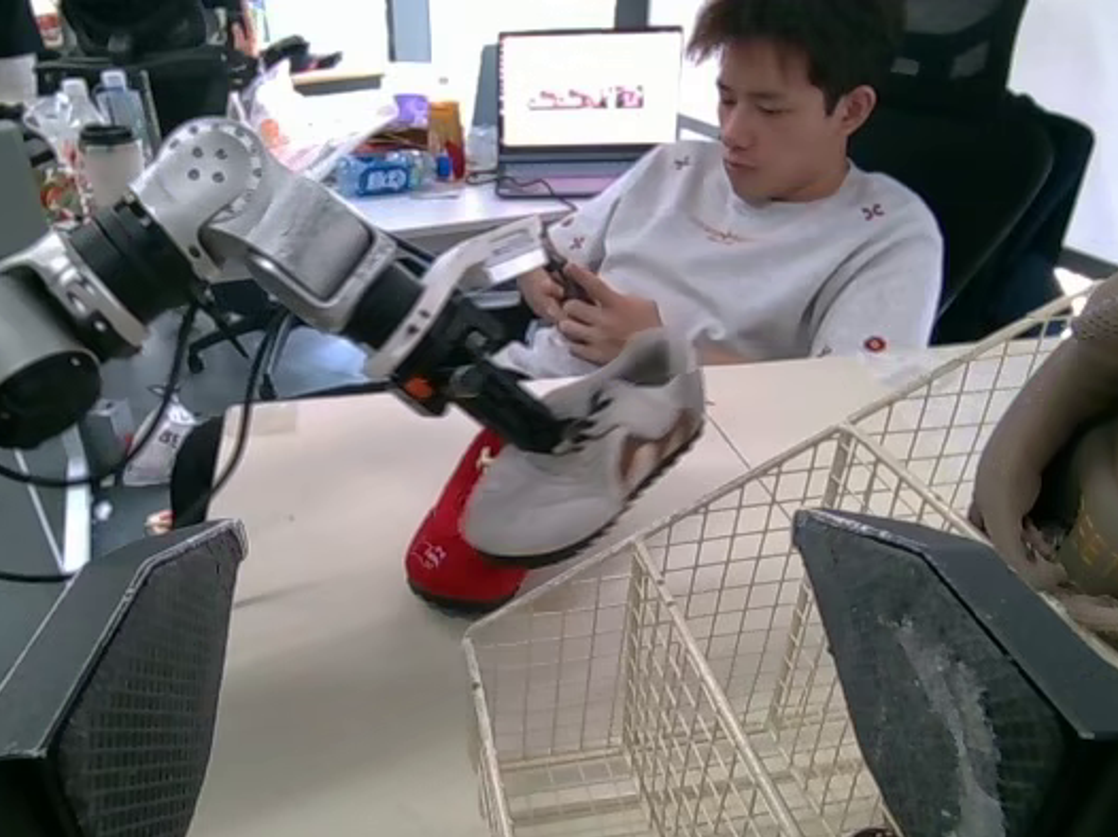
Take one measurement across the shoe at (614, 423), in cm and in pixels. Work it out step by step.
Physical size ≈ 14.9 cm
Endpoints: (483, 555), (688, 350)
Apparent size = √((688 − 483)² + (555 − 350)²) = 290 px
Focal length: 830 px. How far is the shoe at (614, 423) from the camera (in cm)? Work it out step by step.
Depth = focal length × physical size ÷ apparent size = 830 × 14.9 ÷ 290 = 42.6 cm
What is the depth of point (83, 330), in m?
0.393
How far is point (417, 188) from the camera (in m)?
1.420
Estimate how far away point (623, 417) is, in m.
0.423
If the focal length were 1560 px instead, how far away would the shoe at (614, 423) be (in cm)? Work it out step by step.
Depth = focal length × physical size ÷ apparent size = 1560 × 14.9 ÷ 290 = 80.2 cm
